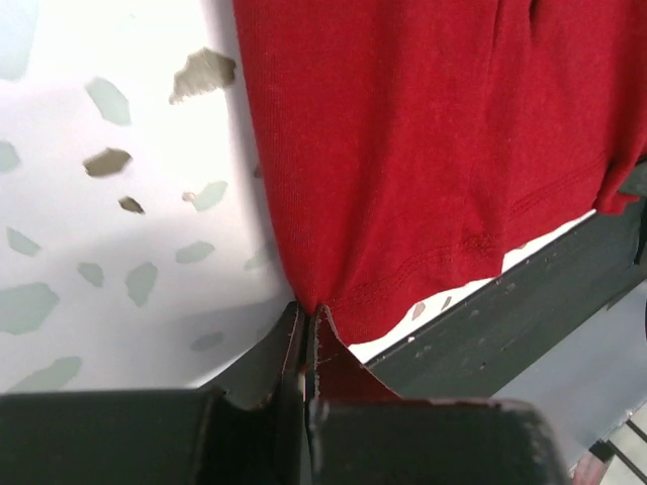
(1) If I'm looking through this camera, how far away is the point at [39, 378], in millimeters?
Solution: Approximately 111 millimeters.
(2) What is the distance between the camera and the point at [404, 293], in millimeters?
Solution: The depth is 169 millimeters.
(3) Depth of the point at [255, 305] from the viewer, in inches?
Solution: It's 5.6 inches away.
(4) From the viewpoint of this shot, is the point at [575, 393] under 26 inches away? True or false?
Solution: true
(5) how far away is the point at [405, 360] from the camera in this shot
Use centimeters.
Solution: Approximately 20.8 centimeters.
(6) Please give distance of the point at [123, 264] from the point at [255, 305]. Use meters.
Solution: It's about 0.047 meters.
